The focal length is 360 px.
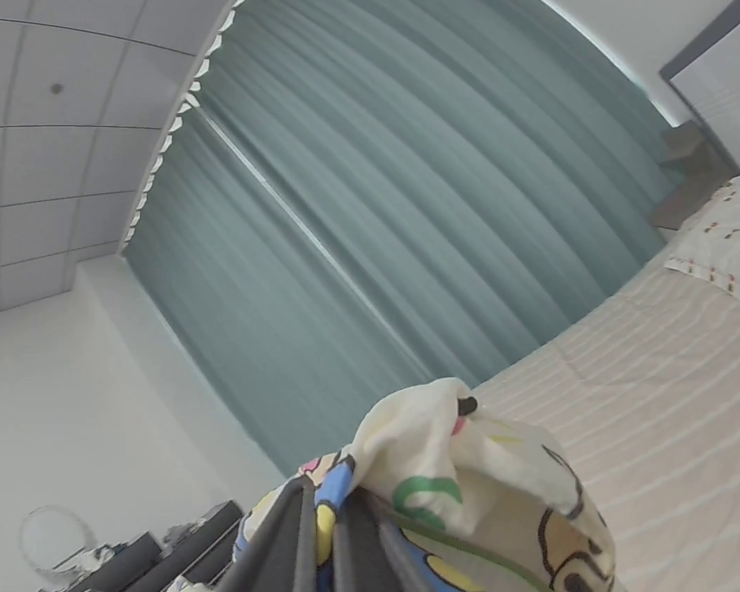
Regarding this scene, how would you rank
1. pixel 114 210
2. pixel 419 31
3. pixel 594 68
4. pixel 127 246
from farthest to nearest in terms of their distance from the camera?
pixel 127 246
pixel 114 210
pixel 419 31
pixel 594 68

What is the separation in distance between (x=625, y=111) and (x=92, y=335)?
12.930 ft

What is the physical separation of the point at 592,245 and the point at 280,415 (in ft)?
7.30

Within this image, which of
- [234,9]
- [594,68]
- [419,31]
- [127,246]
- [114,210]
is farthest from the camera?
[127,246]

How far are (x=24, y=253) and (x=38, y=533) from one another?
6.676ft

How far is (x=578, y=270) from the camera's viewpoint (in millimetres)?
1517

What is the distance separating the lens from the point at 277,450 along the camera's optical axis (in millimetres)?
2654

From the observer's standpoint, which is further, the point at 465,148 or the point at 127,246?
the point at 127,246

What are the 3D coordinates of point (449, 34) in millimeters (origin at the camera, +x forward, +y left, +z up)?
(1422, -399, 1181)

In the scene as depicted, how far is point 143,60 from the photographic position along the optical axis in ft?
5.33

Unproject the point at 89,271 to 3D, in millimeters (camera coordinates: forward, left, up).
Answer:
(2548, 2433, 206)

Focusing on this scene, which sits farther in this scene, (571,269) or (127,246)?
(127,246)

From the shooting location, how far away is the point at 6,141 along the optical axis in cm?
125.9

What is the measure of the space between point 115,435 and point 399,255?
2.52 m

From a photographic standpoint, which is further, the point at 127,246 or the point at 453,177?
the point at 127,246

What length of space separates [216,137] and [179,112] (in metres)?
0.45

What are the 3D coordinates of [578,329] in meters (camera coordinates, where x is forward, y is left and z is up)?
(1.214, -0.747, -0.120)

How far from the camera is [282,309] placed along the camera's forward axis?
2.24 m

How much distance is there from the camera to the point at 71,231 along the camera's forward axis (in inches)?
86.26

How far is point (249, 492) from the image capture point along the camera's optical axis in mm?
2462

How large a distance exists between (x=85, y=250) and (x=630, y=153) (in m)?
3.75

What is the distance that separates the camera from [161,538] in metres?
2.04

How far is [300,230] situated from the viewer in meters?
2.02
